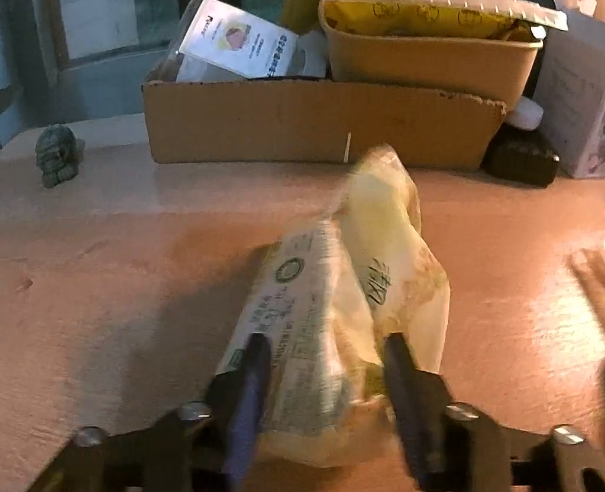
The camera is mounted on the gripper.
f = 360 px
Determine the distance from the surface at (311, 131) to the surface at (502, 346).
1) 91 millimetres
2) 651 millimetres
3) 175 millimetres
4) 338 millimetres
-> 3)
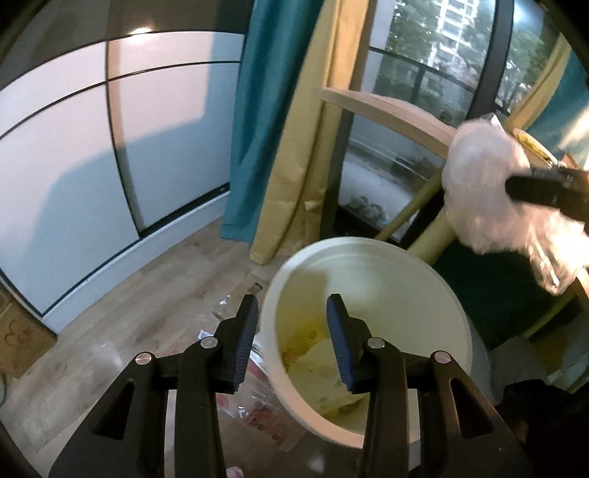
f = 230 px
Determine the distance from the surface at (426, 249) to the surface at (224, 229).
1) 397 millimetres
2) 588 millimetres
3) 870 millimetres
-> 3)
